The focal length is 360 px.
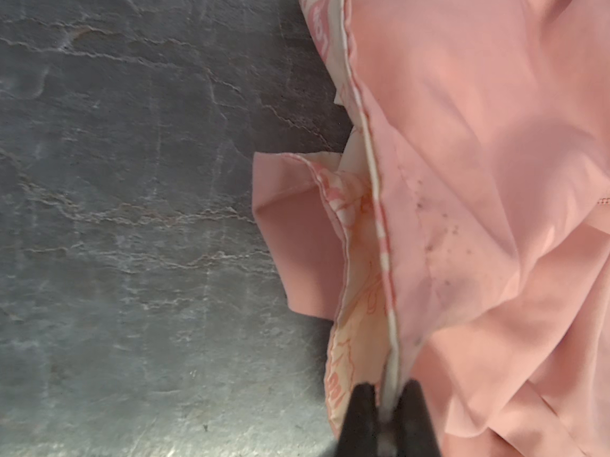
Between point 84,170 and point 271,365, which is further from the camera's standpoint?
point 271,365

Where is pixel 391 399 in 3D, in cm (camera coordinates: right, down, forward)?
(2.1, 3.7, 8.3)

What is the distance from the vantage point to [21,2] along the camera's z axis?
15.6 cm

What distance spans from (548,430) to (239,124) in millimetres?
234

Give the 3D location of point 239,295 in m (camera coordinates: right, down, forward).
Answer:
(-0.029, 0.029, 0.181)

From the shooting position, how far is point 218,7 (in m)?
0.173

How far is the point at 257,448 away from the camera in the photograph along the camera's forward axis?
0.610ft

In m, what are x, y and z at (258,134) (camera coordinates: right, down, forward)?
(-0.021, -0.043, 0.180)

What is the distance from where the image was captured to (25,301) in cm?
16.1

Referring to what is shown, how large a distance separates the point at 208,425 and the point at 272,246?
7.9 centimetres

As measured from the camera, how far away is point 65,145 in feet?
0.531

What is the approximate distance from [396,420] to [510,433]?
17.1 cm

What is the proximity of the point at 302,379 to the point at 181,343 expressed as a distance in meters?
0.060

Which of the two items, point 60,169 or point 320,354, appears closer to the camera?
point 60,169

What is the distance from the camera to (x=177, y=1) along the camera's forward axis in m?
0.169

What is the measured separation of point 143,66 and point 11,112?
48 millimetres

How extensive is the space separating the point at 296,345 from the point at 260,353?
0.018 m

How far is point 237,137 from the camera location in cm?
17.8

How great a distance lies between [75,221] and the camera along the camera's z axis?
0.538 feet

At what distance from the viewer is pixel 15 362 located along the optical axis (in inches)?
6.35
